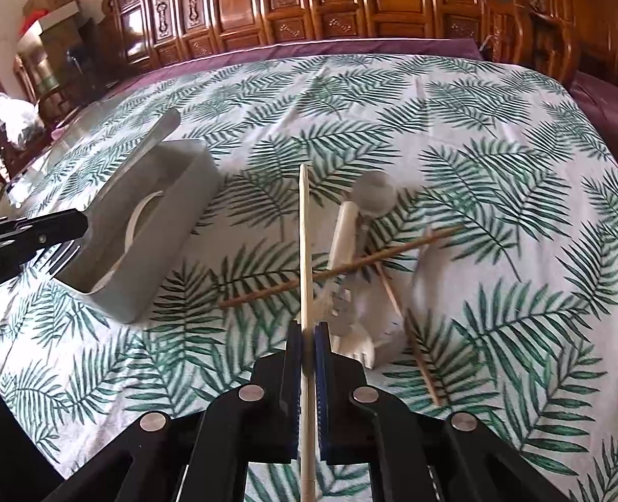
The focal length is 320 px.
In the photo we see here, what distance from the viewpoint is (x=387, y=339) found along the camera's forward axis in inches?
8.22

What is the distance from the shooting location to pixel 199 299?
0.257 m

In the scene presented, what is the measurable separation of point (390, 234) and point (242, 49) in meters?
1.354

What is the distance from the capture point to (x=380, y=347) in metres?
0.206

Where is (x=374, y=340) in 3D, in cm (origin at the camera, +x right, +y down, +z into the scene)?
(4.6, 6.2, 21.0)

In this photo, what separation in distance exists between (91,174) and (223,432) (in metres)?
0.587

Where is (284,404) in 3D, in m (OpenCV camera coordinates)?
(-0.007, 0.041, 0.077)

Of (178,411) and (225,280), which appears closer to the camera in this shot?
(178,411)

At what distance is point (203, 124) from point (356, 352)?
17.20 inches

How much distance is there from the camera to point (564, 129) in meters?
0.328

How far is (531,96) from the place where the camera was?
39.2cm

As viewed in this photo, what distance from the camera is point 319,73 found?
519 mm

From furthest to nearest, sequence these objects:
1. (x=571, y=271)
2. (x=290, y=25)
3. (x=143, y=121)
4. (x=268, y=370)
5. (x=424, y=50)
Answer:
(x=290, y=25), (x=424, y=50), (x=143, y=121), (x=571, y=271), (x=268, y=370)

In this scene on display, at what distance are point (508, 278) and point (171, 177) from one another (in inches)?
15.54

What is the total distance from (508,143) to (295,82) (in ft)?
1.245

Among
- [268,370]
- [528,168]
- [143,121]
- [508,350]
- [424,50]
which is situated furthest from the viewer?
[424,50]

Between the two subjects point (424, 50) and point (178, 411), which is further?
point (424, 50)

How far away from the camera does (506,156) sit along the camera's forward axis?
0.305 metres

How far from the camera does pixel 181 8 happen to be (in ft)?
3.738

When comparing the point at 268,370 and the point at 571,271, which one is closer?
the point at 268,370

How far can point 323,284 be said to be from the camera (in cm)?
24.0

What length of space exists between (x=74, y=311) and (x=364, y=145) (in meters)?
0.384

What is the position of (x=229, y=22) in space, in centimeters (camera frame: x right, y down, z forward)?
(-36.6, -105.9, 114.1)
